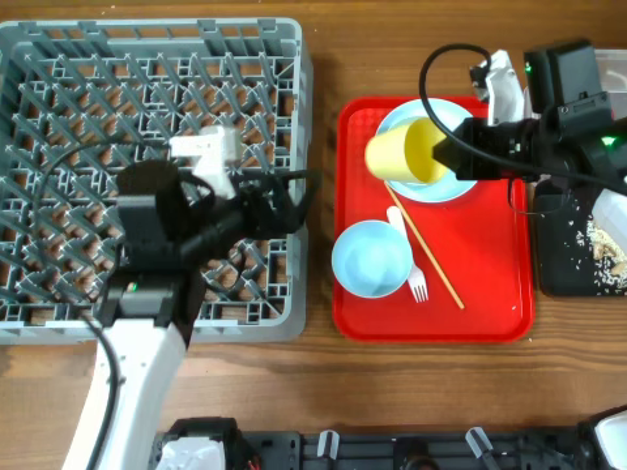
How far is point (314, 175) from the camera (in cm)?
68.2
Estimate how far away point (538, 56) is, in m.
0.54
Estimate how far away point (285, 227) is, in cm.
65.3
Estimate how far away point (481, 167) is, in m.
0.63
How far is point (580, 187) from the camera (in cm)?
51.2
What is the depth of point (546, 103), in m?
0.56
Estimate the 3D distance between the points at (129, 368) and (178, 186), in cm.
17.3
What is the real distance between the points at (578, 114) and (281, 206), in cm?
31.1
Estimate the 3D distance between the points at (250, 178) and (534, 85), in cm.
36.3
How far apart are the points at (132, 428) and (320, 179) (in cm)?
33.8
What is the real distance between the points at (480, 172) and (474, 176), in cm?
1.0
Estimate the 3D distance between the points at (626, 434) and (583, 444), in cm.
10.1
